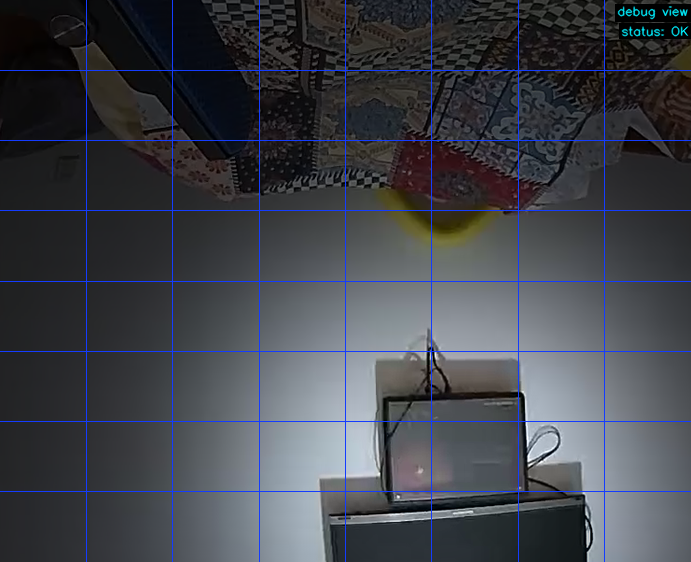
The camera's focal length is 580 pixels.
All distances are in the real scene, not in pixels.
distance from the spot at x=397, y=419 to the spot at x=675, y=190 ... 121 centimeters
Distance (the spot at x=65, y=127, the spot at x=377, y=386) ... 124 centimeters
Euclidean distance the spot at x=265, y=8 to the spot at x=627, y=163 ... 157 centimeters
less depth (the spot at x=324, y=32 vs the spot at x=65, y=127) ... the spot at x=324, y=32
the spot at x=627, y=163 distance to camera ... 173 centimeters
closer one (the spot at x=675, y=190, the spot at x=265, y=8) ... the spot at x=265, y=8
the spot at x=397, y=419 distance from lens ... 150 centimeters
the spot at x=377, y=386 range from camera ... 159 centimeters
